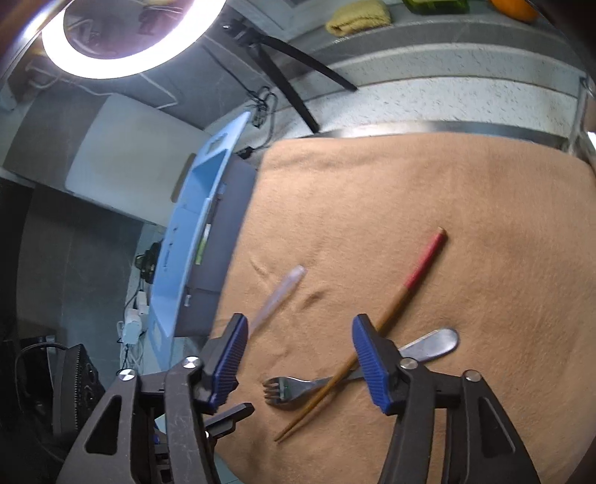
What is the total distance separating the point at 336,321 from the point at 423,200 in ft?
0.370

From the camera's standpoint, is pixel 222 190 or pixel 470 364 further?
pixel 222 190

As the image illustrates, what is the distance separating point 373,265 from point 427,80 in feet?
0.890

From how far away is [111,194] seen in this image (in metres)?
0.408

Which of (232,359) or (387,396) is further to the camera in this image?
(232,359)

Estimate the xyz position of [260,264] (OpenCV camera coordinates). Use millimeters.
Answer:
(-41, 5, 238)

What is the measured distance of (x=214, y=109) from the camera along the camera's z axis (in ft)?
1.422

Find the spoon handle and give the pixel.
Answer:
(279, 290)

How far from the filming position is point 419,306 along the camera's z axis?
0.134 meters

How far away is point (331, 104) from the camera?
30.0 centimetres

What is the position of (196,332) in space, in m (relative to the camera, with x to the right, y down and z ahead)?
(-0.136, 0.096, 0.271)

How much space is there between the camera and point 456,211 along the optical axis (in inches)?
5.09

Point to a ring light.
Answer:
(123,40)

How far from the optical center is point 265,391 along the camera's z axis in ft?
0.640

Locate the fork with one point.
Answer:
(294,387)

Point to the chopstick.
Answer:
[402, 293]

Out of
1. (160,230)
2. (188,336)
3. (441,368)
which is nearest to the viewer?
(441,368)

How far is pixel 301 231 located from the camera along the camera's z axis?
8.43 inches

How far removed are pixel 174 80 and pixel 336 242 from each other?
492 mm

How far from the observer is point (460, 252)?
0.123 meters

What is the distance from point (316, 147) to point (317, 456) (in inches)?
11.59
